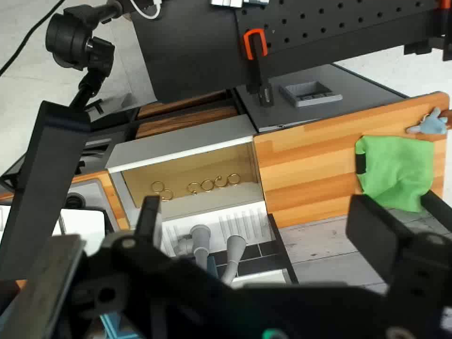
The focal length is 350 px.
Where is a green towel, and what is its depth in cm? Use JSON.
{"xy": [397, 178], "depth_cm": 81.9}
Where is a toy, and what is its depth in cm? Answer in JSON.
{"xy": [441, 121], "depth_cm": 72.8}
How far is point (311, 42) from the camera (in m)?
0.508
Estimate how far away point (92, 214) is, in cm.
80.3
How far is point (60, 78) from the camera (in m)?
1.304
